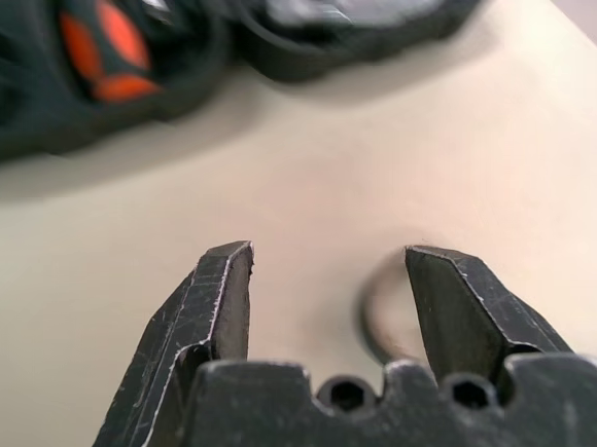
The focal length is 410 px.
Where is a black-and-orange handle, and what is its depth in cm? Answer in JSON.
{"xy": [106, 46], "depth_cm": 16.4}
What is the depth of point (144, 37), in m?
0.177
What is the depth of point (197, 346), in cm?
6.3
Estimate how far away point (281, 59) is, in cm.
18.1
